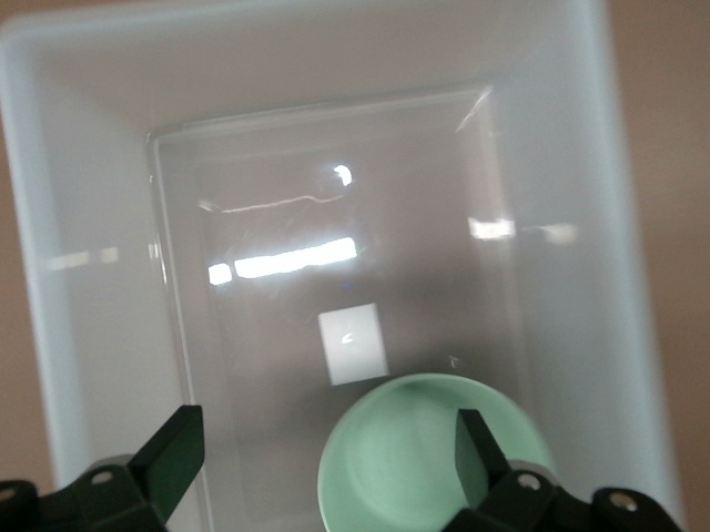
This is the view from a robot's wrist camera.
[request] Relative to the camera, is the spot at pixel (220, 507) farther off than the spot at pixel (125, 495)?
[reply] yes
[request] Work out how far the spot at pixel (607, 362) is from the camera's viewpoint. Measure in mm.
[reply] 200 millimetres
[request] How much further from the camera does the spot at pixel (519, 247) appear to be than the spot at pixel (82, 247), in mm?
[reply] 69 millimetres
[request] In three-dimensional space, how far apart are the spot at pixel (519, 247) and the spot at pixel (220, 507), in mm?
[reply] 253 millimetres
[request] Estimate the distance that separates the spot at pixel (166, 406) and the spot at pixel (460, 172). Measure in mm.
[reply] 231 millimetres
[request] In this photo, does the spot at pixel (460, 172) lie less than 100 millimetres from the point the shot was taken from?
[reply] no
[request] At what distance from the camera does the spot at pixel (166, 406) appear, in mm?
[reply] 256 millimetres
